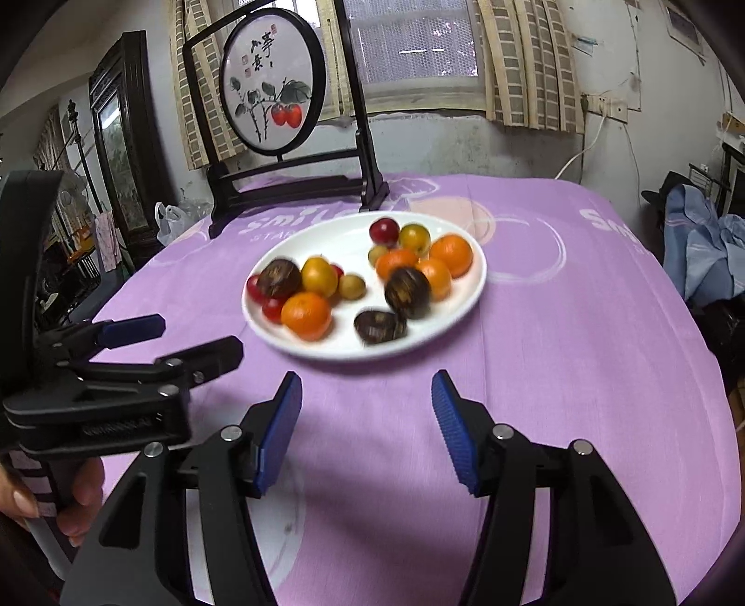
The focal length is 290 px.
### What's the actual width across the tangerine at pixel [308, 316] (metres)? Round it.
I'd say 0.05 metres.

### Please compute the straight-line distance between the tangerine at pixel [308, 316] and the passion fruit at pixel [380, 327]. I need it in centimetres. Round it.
About 6 centimetres.

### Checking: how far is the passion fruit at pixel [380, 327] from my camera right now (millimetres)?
It's roughly 222 millimetres from the lens.

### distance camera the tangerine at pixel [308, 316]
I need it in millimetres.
It's about 237 millimetres away.

